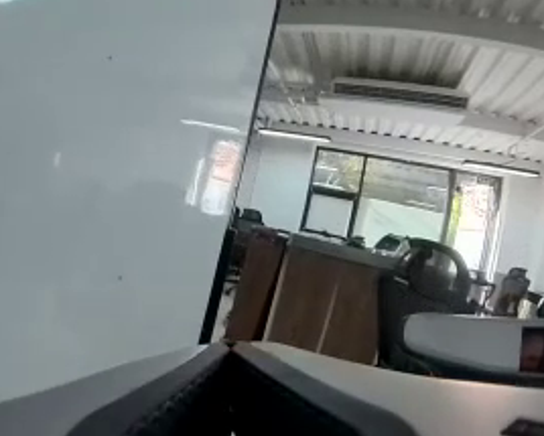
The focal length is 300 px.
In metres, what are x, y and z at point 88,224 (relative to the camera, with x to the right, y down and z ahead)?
(-0.188, 0.009, 0.282)

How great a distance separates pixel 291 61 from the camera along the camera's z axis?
3.154m

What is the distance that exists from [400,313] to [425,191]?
12.593 ft

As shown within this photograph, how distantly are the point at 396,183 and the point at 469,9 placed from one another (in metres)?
2.890

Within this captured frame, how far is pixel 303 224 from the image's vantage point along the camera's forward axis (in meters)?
4.648

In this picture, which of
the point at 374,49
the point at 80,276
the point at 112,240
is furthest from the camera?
the point at 374,49

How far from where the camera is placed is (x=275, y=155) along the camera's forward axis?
183.45 inches

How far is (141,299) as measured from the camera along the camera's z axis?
406 millimetres

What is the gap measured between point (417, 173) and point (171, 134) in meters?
4.673

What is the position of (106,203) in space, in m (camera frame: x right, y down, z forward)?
(-0.177, -0.013, 0.301)

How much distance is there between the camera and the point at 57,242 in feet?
0.815

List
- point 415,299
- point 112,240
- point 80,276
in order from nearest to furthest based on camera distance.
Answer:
point 80,276
point 112,240
point 415,299

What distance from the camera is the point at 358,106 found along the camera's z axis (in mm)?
3200

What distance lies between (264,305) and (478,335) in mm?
2030

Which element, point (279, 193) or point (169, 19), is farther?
point (279, 193)

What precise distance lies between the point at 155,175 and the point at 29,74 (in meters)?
0.208

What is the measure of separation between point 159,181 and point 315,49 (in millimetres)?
3015

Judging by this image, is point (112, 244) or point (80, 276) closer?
point (80, 276)

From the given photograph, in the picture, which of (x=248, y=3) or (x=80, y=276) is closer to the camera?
(x=80, y=276)

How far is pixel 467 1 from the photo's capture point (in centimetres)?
172.6

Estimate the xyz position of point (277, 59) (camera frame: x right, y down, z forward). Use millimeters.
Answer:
(83, -1757, 3143)

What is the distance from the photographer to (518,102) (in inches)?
113.22

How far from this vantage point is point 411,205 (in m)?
4.431
